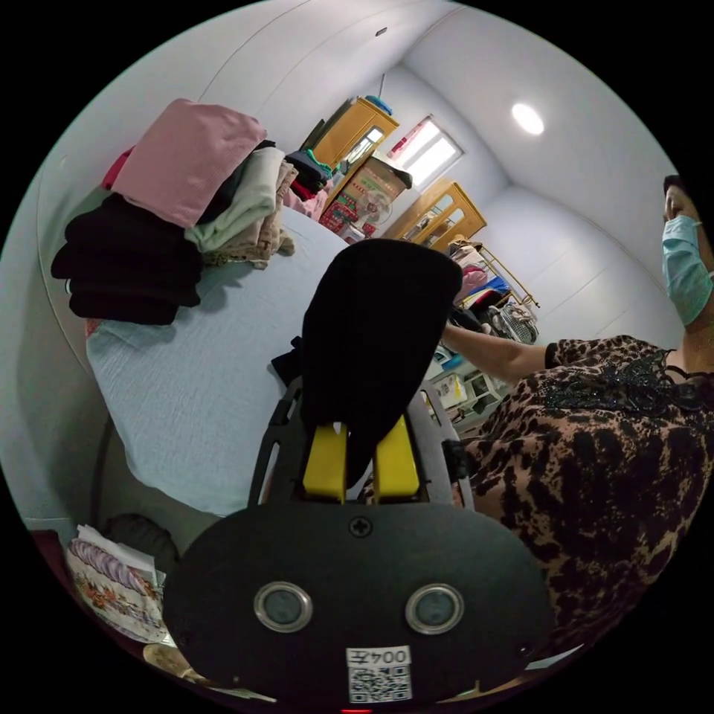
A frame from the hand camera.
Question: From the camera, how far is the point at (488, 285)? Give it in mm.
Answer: 2843

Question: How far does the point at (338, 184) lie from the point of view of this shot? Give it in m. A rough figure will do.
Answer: 2.92

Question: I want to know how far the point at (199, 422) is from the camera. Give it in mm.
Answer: 398

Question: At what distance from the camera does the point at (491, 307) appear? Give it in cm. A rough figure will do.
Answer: 259

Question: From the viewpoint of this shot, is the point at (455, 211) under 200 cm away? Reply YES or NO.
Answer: NO

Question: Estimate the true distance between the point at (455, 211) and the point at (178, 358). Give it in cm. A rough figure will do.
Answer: 537

